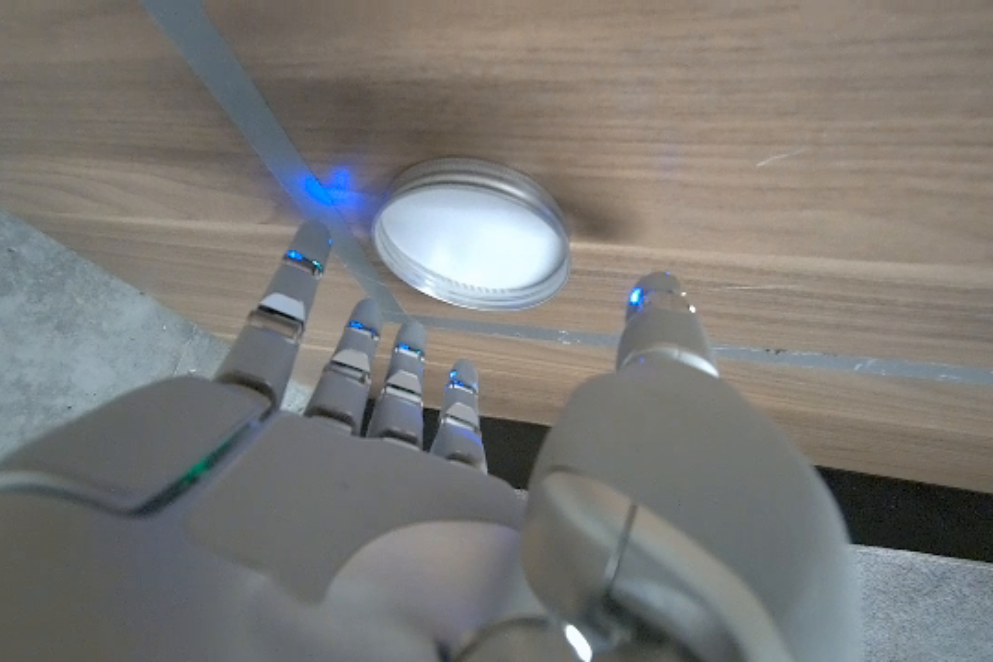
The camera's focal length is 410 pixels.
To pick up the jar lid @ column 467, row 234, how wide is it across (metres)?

My estimate is 0.079 metres.

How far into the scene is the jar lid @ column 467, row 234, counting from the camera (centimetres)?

16.9 centimetres, roughly.

